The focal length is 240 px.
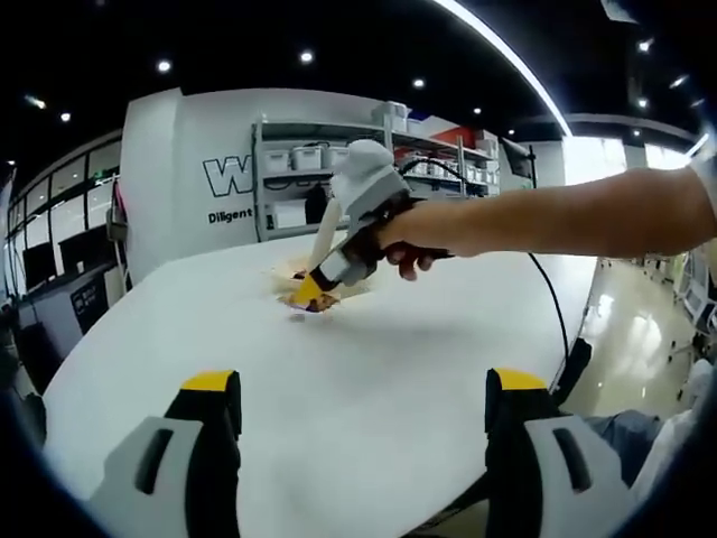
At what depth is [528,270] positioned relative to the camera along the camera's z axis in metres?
0.452

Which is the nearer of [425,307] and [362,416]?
[362,416]

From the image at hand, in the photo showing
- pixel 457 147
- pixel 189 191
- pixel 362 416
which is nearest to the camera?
pixel 362 416

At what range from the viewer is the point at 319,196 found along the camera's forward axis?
2678 millimetres

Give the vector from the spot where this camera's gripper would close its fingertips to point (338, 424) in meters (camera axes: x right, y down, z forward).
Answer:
(-0.015, 0.065, 0.025)

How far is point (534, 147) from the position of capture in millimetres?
3835

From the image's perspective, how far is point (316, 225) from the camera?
2.356 meters

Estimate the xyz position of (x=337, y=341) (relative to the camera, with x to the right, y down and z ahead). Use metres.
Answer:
(-0.029, 0.083, 0.264)

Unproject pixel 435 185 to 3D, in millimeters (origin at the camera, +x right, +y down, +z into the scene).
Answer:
(1149, -1335, 3483)

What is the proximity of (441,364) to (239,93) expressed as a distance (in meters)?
3.340

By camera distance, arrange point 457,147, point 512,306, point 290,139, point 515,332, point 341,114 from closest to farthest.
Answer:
point 515,332 → point 512,306 → point 290,139 → point 341,114 → point 457,147

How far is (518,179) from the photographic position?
157.68 inches

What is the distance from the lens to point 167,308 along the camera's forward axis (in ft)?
1.162

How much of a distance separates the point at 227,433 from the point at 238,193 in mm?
2851

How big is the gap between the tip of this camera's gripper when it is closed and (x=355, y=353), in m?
0.121

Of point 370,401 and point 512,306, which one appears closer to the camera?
point 370,401

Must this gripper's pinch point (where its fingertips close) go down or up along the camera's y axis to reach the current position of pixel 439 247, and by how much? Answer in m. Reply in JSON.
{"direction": "up", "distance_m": 0.071}

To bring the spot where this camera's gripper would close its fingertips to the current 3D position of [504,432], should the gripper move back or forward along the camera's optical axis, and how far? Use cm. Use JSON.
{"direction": "back", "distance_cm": 6.6}

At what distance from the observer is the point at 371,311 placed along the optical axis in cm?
33.6

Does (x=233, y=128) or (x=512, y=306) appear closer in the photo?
(x=512, y=306)

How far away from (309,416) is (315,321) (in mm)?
166

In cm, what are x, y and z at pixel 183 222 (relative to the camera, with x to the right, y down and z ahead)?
(-201.2, -52.6, 205.3)

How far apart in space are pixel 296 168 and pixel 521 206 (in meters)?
2.347

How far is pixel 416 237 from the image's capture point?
21.3 cm

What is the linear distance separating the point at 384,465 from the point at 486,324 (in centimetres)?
22.0

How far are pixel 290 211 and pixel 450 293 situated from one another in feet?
7.315

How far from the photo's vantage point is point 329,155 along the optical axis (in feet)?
7.358
